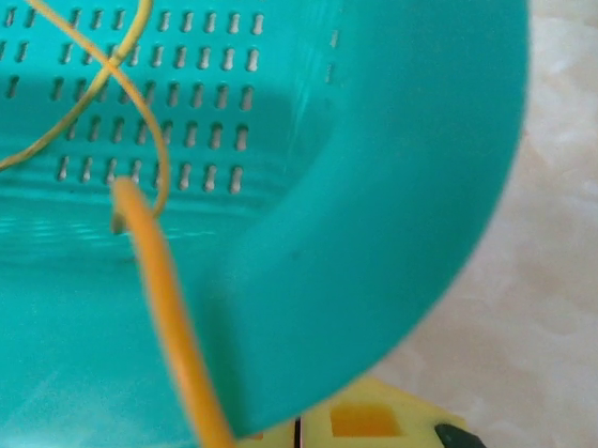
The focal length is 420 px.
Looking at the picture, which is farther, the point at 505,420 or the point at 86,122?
the point at 86,122

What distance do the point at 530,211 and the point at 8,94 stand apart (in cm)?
19.0

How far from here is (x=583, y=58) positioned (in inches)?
5.66

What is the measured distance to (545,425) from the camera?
120 mm

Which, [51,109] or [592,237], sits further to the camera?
[51,109]

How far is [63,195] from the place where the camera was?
145 millimetres

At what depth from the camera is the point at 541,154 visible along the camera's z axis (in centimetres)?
13.8

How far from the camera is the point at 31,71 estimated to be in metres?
0.16

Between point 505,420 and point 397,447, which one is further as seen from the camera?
point 505,420

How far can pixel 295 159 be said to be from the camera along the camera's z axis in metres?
0.14

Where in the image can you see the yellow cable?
(174, 324)

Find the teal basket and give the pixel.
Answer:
(404,173)

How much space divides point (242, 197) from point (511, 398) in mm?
102

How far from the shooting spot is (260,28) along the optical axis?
15.3 cm

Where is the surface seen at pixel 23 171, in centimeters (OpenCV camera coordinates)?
(-9.8, -1.9, 14.8)

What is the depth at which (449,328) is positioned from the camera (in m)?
0.13

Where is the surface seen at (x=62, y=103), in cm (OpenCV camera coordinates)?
(-8.7, -4.4, 15.2)

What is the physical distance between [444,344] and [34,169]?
0.15 m

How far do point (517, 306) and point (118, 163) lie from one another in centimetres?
13.9
